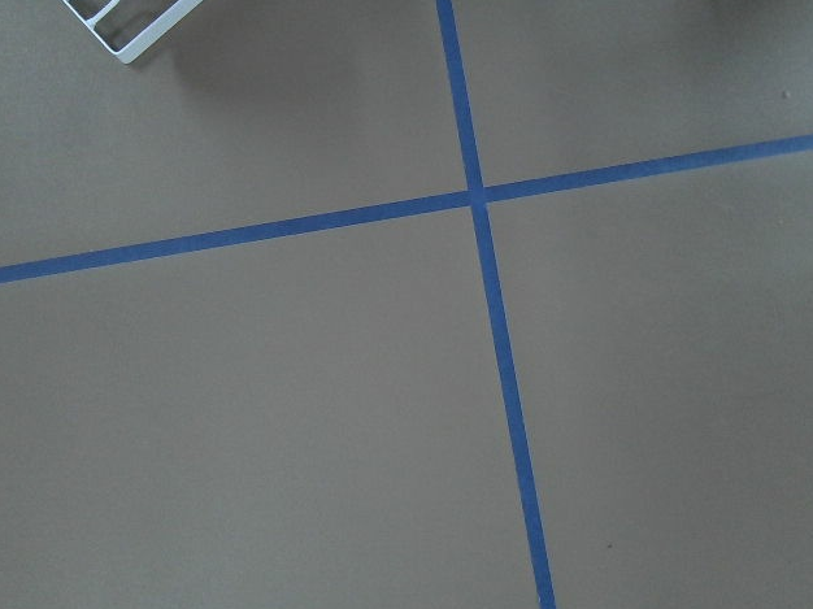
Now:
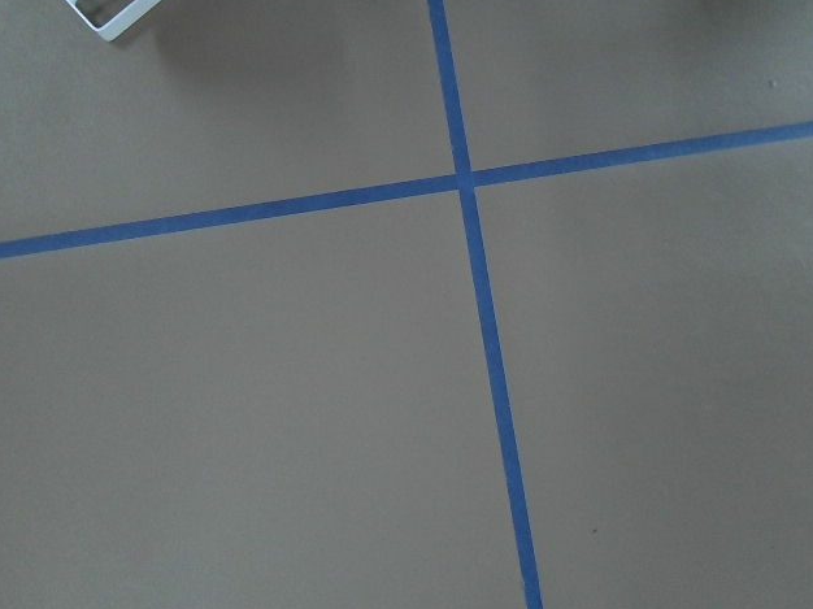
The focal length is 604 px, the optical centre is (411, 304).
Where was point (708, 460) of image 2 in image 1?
[723, 473]
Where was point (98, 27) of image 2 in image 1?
[116, 51]
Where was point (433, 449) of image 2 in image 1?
[447, 463]
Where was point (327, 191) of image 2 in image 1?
[341, 209]
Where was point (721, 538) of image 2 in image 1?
[736, 550]
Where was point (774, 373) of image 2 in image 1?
[789, 385]
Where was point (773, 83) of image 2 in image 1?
[786, 94]
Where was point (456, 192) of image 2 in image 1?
[468, 208]
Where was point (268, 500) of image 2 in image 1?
[285, 513]
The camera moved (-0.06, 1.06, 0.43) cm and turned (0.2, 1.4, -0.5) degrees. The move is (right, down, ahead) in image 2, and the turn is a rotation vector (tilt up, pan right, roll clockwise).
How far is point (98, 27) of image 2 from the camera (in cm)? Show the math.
In image 1: (116, 51)
Lens distortion: small
Without the rotation = (116, 51) rotated by (-0.2, -1.4, 0.5) degrees = (100, 48)
Parallax in y = 48 − 27 = 21 px
Pixels from centre = 48 − 304 = -256 px
Depth = (focal length × move down − pixels from centre × move ahead) ÷ parallax = (604 × 1.06 − (-256) × 0.43) ÷ 21 = (640.24 − (-110.08)) ÷ 21 = 750.32 ÷ 21 = 35.7 cm
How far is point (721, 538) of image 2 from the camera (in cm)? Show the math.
In image 1: (736, 550)
Lens distortion: small
Without the rotation = (736, 550) rotated by (-0.2, -1.4, 0.5) degrees = (716, 552)
Parallax in y = 552 − 538 = 14 px
Pixels from centre = 552 − 304 = 248 px
Depth = (focal length × move down − pixels from centre × move ahead) ÷ parallax = (604 × 1.06 − 248 × 0.43) ÷ 14 = (640.24 − 106.64) ÷ 14 = 533.6 ÷ 14 = 38.1 cm
